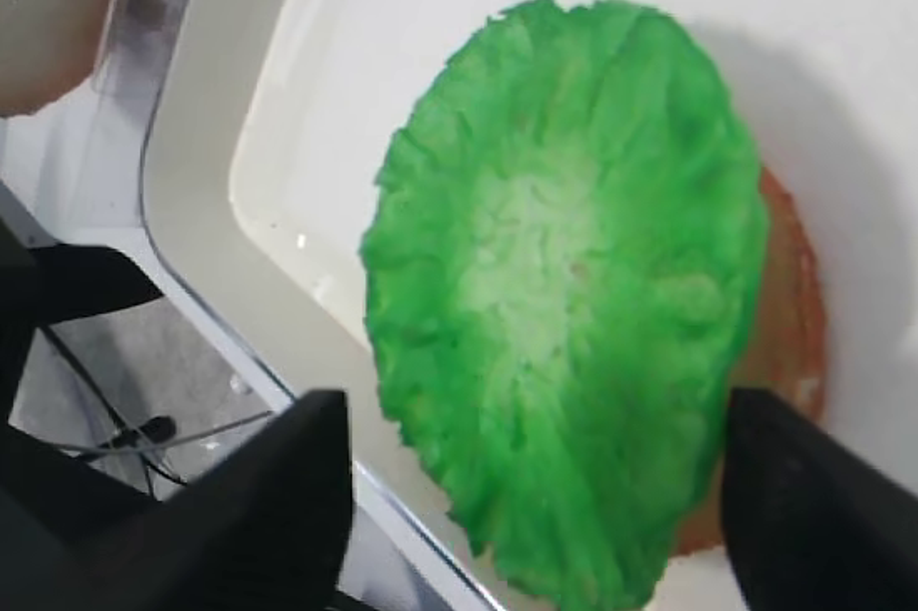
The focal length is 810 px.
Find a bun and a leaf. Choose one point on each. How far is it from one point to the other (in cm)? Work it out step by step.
Bun: at (801, 319), depth ~ 15.8 cm
Leaf: at (559, 284), depth ~ 12.9 cm
Gap in the image plane ~ 4.8 cm
Depth gap = 15.8 - 12.9 = 2.9 cm
Distance = sqrt(gap in the image plane**2 + depth gap**2) = sqrt(4.8**2 + 2.9**2) = 5.6 cm
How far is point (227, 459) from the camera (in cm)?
9.6
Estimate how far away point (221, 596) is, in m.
0.08
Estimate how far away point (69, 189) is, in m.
0.33
